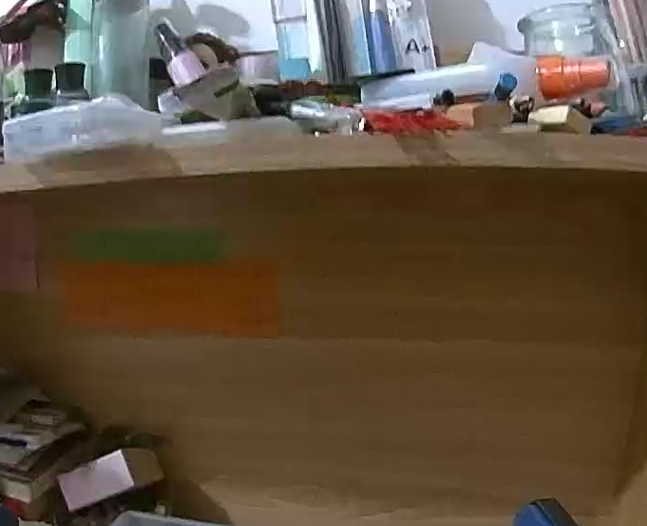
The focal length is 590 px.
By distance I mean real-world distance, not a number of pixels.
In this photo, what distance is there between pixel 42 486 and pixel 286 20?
17.05 inches

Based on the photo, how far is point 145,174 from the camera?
266 mm

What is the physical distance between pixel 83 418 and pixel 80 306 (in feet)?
0.367

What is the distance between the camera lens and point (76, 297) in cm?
51.3

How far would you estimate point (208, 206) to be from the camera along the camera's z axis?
0.487 meters

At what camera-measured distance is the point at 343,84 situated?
1.066 feet

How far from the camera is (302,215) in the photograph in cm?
47.8

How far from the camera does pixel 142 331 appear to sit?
1.669 ft

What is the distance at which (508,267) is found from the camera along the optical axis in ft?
1.507

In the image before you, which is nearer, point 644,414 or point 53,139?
point 53,139

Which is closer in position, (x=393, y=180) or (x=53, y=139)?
(x=53, y=139)

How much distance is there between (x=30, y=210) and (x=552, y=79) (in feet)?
1.499

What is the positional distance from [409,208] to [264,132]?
0.225 metres

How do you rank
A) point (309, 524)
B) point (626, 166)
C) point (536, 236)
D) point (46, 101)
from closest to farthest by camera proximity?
1. point (626, 166)
2. point (46, 101)
3. point (536, 236)
4. point (309, 524)

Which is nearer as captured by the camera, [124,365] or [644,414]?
[644,414]

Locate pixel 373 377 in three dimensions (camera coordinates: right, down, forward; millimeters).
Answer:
(43, 94, 485)

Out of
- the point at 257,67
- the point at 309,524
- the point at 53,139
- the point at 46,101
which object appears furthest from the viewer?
the point at 309,524

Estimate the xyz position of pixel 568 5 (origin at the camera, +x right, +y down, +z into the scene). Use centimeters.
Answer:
(15.9, -16.9, 33.0)

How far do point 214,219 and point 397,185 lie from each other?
0.153m

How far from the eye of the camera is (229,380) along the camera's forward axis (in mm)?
503

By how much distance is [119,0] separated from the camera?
0.371 m

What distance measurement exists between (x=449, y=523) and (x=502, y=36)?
0.428m

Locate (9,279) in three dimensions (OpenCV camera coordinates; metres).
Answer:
(-0.306, 0.009, 0.520)
